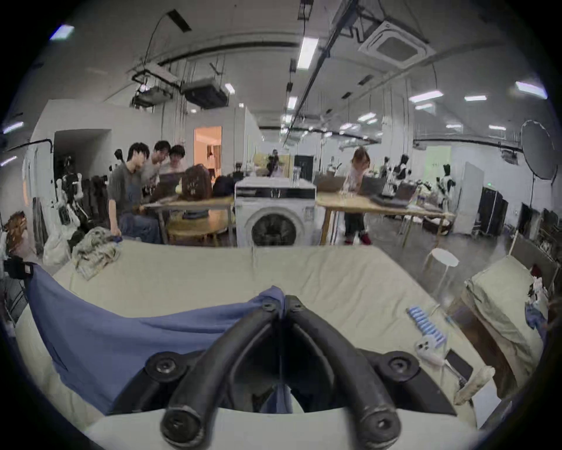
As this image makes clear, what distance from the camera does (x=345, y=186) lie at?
67.13 inches

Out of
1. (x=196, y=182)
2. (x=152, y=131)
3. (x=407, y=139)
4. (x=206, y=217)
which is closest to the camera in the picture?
(x=196, y=182)

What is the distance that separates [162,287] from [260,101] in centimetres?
760.0

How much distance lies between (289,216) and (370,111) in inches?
282.26

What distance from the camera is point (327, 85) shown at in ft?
18.574

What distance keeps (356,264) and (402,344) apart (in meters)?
0.438

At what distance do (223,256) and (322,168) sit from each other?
756.5 cm

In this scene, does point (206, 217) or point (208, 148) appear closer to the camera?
point (206, 217)

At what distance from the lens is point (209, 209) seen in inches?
48.74

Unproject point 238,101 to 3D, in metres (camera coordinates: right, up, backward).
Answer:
(-1.785, 5.203, -5.642)

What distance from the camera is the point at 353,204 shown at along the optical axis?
1.205 m

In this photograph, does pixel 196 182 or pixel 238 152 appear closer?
pixel 196 182

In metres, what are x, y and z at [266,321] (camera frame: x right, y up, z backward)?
(-0.008, -0.052, -0.080)

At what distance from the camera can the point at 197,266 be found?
26.38 inches

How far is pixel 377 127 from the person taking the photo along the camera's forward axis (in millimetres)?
5357

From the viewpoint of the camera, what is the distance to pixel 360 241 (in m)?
1.970

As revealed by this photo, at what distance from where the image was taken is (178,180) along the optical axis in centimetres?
130.8

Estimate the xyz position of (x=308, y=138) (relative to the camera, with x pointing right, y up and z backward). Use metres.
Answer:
(1.312, 4.061, -7.070)

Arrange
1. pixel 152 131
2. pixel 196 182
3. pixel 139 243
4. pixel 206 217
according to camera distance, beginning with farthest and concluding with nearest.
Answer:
pixel 152 131 > pixel 206 217 > pixel 196 182 > pixel 139 243

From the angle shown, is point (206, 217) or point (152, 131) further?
point (152, 131)

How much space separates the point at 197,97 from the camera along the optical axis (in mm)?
3579

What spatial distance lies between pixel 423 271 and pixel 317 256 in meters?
1.752

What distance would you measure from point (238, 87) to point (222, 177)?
6.899 m
